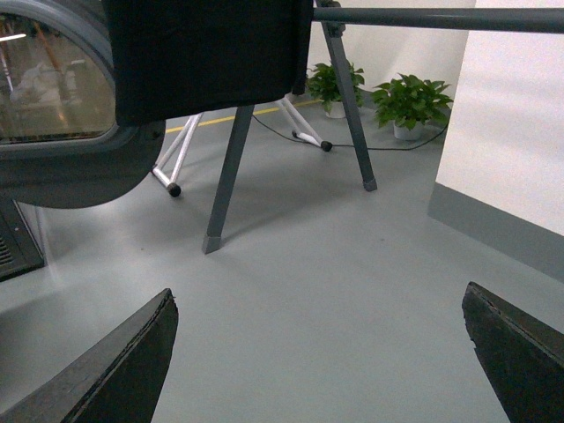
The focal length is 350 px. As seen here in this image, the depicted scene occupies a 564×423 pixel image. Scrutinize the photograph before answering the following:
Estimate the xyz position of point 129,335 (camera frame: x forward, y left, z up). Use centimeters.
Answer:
(7.9, 3.5, -2.7)

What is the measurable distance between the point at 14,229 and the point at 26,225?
35mm

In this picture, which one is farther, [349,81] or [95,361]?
[349,81]

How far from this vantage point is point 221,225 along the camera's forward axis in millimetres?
1007

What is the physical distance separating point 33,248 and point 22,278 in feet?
0.333

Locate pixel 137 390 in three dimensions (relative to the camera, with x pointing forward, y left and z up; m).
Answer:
(0.078, 0.033, -0.039)

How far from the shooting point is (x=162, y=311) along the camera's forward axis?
0.293 feet

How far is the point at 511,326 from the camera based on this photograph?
80 mm

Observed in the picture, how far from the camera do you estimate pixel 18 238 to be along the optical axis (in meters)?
1.047

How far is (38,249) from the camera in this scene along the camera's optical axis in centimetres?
101.6

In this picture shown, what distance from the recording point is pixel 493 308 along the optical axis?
0.285 ft

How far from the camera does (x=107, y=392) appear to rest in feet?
0.222

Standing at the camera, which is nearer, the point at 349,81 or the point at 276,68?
the point at 276,68

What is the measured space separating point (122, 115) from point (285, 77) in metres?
0.357

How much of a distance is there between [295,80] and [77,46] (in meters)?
0.432

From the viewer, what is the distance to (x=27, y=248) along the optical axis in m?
1.014

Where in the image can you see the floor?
(335,265)
